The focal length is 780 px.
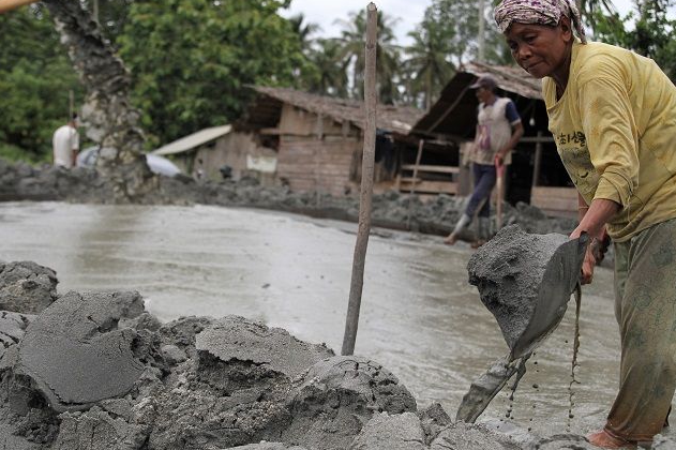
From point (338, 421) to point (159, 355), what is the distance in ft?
3.19

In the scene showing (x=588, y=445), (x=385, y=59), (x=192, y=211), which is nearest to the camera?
(x=588, y=445)

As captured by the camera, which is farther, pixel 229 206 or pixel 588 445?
pixel 229 206

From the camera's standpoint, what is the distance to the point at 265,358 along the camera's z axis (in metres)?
2.80

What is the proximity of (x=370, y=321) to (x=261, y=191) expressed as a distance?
13579mm

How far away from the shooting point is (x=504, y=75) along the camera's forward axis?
13.0 metres

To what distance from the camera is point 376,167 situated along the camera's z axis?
20.7m

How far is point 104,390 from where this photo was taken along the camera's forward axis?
2742mm

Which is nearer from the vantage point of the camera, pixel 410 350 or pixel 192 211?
pixel 410 350

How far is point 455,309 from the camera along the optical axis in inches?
230

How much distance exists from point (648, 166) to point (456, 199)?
1199 cm

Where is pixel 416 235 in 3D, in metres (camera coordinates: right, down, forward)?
(1.20, 0.15, 11.94)

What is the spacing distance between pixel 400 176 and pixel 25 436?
1842cm

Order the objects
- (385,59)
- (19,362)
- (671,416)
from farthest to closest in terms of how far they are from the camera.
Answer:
(385,59) > (671,416) > (19,362)

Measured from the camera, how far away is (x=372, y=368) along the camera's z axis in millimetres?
2575

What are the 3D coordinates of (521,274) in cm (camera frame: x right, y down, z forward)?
(53, 14, 226)

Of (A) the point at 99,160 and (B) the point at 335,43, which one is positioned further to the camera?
(B) the point at 335,43

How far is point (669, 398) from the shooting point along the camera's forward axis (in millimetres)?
2323

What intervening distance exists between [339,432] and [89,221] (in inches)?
393

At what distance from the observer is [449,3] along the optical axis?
3956cm

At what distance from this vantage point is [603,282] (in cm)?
774

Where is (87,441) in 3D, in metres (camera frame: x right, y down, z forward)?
(-0.81, 0.70, 2.58)

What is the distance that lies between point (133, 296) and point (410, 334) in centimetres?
190
